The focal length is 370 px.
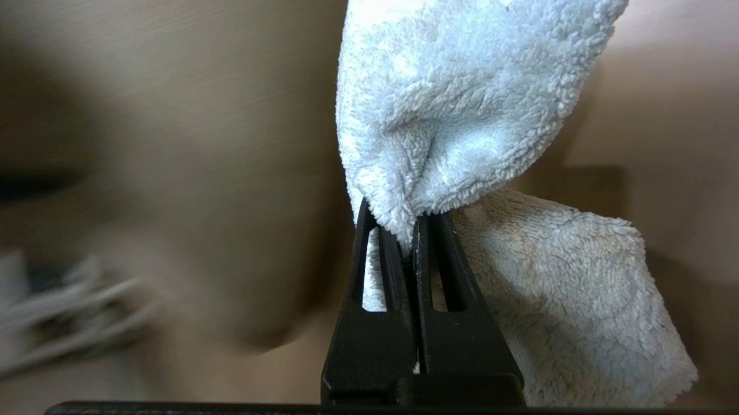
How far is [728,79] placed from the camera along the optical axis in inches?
6.77

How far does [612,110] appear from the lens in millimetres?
199

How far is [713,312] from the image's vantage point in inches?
6.85

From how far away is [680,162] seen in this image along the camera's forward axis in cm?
18.3

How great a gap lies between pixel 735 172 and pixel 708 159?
1.2 cm

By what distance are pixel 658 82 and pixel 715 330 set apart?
0.408ft

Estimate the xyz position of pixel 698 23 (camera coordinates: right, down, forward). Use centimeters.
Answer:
(15.8, -9.3, 17.5)

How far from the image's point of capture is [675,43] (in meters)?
0.182

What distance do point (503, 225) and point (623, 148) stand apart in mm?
126

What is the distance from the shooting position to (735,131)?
6.85 inches

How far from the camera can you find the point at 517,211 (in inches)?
4.92

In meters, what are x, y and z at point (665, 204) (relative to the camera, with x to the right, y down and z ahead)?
(0.150, -0.006, 0.186)

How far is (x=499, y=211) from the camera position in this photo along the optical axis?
12.4cm

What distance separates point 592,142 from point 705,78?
0.178 feet

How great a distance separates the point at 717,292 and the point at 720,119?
8.3 cm

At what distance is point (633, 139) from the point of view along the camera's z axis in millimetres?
194

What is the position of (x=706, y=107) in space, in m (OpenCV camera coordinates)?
(0.163, -0.053, 0.177)
